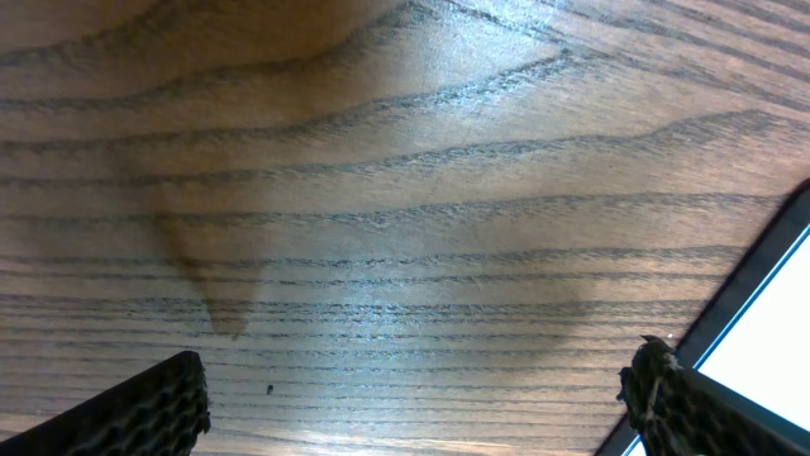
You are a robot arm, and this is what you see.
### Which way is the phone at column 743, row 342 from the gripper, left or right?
Right

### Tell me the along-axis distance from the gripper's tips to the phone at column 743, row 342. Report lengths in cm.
~2.6 cm

